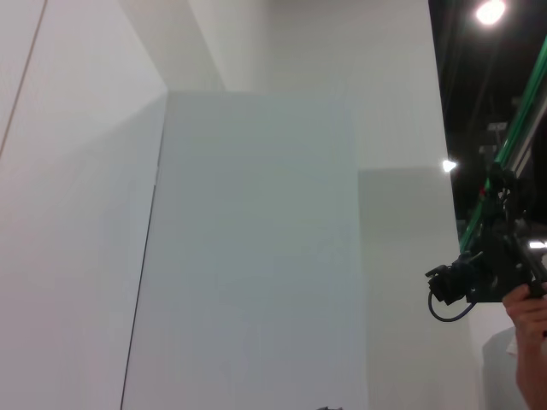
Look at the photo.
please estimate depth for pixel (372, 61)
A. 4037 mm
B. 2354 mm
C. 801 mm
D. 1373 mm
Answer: B
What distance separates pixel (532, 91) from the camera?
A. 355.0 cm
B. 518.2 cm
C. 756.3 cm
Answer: A
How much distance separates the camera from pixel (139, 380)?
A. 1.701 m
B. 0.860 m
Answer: B
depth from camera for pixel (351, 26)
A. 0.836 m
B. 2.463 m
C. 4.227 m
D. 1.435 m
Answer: B
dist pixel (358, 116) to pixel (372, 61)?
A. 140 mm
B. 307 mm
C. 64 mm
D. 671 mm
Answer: B
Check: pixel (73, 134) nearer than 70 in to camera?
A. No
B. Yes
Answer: B
